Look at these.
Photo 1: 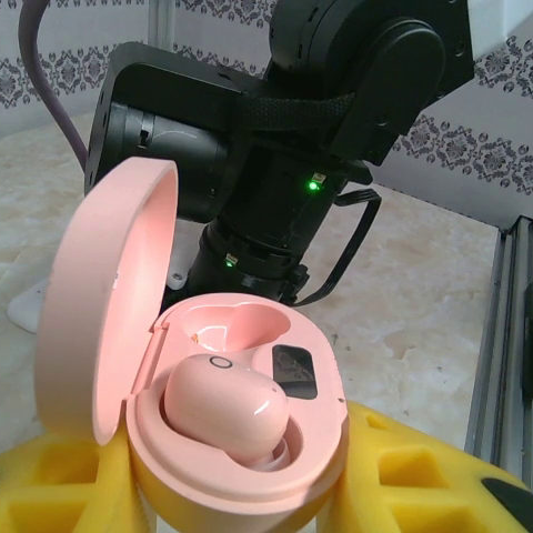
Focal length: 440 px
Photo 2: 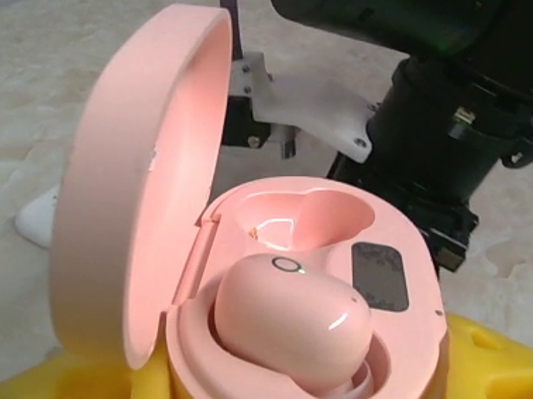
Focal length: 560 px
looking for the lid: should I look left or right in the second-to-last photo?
left
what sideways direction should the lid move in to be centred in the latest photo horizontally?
right
